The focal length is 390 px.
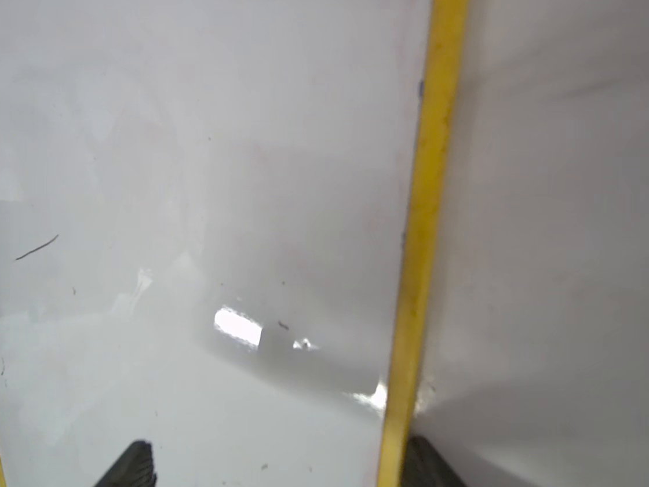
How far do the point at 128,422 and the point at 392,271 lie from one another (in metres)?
0.12

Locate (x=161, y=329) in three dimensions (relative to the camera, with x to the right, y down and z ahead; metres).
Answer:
(-0.055, 0.027, 0.123)

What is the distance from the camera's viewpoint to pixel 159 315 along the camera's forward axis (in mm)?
122

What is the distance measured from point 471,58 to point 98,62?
9.8 centimetres

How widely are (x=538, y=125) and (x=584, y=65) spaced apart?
0.01m

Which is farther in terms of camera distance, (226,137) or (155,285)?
(155,285)

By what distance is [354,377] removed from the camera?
10.3cm

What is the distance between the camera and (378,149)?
8.5cm

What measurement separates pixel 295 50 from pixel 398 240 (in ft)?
0.15

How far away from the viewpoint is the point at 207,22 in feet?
0.30

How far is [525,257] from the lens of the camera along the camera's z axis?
0.08 metres

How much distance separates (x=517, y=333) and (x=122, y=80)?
115 millimetres

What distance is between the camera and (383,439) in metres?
0.10

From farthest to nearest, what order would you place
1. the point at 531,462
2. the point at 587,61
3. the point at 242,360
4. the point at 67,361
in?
1. the point at 67,361
2. the point at 242,360
3. the point at 531,462
4. the point at 587,61

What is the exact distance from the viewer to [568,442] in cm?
8.8

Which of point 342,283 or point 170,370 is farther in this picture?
point 170,370

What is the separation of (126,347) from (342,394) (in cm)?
8.0

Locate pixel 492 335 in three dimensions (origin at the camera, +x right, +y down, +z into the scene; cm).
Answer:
(3.5, 1.9, 8.8)

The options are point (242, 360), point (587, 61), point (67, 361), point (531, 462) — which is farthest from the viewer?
point (67, 361)

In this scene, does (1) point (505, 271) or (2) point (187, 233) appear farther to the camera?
(2) point (187, 233)

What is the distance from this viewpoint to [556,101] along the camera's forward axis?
7.3cm

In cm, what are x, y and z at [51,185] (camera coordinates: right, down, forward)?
(-9.6, -1.9, 12.6)

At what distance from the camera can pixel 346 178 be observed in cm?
9.0
